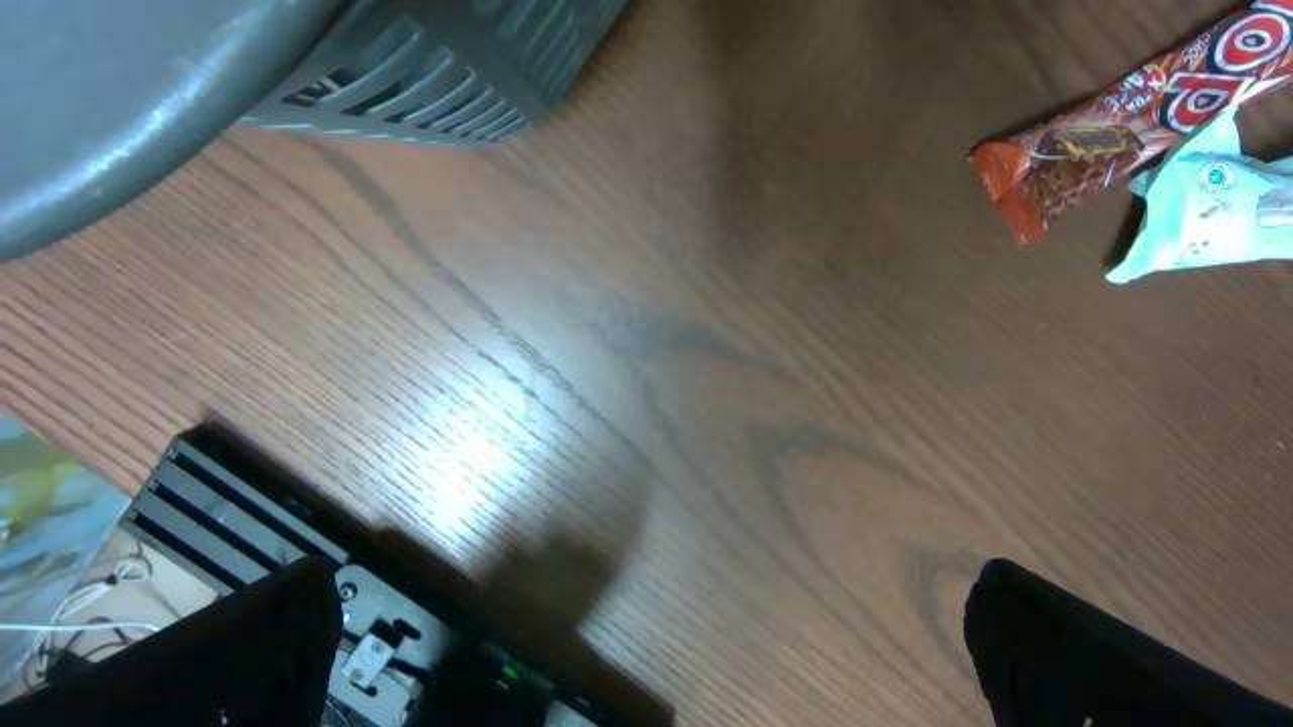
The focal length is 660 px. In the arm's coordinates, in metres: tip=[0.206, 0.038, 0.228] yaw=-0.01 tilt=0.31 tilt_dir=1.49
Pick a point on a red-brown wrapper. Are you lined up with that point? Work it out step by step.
Red-brown wrapper: pixel (1061, 160)
Where the gripper would land: (640, 363)
Offset right in the picture ≈ 0.196 m
Offset up in the picture ≈ 0.100 m
Picture right, in the arm's axes = (cos(yaw), sin(yaw)) = (cos(-0.01), sin(-0.01)) = (1.000, -0.010)
Picture up, in the arm's axes = (-sin(yaw), cos(yaw)) = (0.010, 1.000)
Move = offset right × picture right + offset up × picture up = 0.196 × (1.000, -0.010) + 0.100 × (0.010, 1.000) = (0.197, 0.098) m
Target = tip + move = (0.206, 0.038) + (0.197, 0.098) = (0.403, 0.136) m
Distance to move = √(0.197² + 0.098²) = 0.220 m
Lined up (within 0.02 m)? 0.220 ≥ 0.02, so no
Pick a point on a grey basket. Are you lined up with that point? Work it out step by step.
Grey basket: pixel (429, 71)
Where the gripper would land: (640, 363)
Offset right in the picture ≈ -0.048 m
Offset up in the picture ≈ 0.090 m
Picture right, in the arm's axes = (cos(yaw), sin(yaw)) = (cos(-0.01), sin(-0.01)) = (1.000, -0.010)
Picture up, in the arm's axes = (-sin(yaw), cos(yaw)) = (0.010, 1.000)
Move = offset right × picture right + offset up × picture up = -0.048 × (1.000, -0.010) + 0.090 × (0.010, 1.000) = (-0.047, 0.090) m
Target = tip + move = (0.206, 0.038) + (-0.047, 0.090) = (0.159, 0.128) m
Distance to move = √((-0.047)² + 0.090²) = 0.102 m
Lined up (within 0.02 m)? 0.102 ≥ 0.02, so no
